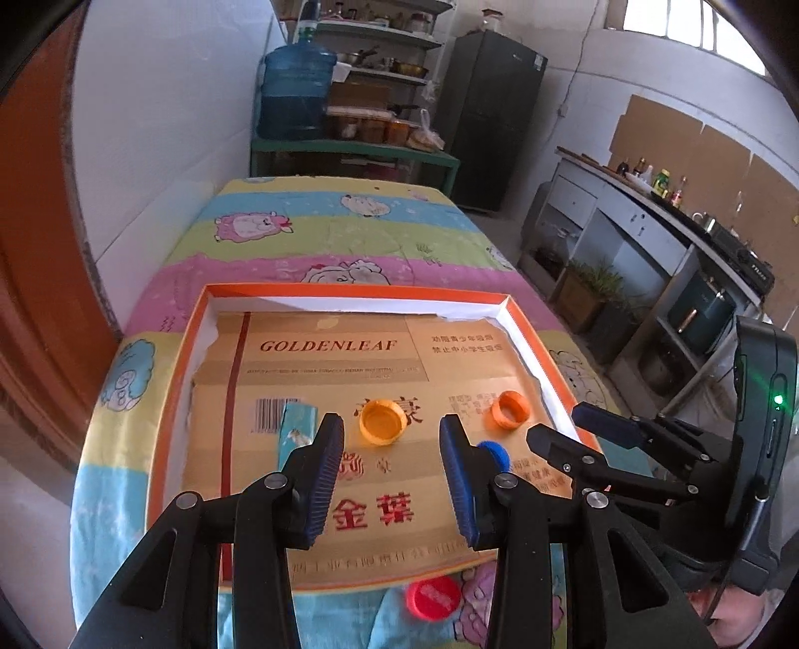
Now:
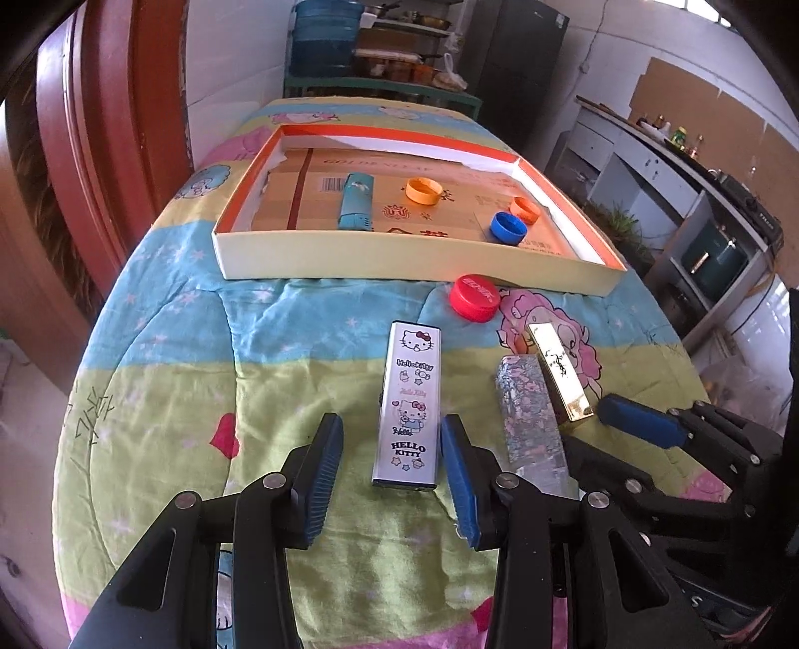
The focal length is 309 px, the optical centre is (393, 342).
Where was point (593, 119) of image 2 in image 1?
[575, 171]
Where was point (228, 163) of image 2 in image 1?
[154, 338]
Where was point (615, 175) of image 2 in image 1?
[599, 230]
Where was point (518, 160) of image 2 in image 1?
[506, 299]
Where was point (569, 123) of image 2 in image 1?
[548, 173]
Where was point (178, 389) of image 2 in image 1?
out of view
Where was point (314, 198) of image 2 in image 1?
[247, 447]
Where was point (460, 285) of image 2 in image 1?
[417, 599]
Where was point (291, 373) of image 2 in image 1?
out of view
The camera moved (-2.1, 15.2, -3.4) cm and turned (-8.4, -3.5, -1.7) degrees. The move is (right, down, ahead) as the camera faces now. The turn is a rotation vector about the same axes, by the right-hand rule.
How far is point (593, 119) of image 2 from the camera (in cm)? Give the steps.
In image 1: (575, 171)
Lens distortion: too large to triangulate
Depth by eye: about 98.1 cm
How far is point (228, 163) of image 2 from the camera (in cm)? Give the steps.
In image 1: (154, 338)
Lens distortion: too large to triangulate
Depth by eye: about 25.8 cm
